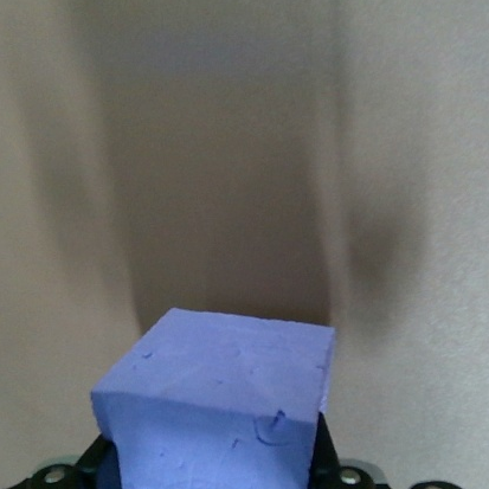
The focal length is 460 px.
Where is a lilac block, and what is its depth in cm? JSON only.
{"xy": [212, 403], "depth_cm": 11.8}
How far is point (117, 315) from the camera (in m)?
0.195
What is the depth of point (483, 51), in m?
0.130
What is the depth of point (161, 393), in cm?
12.2
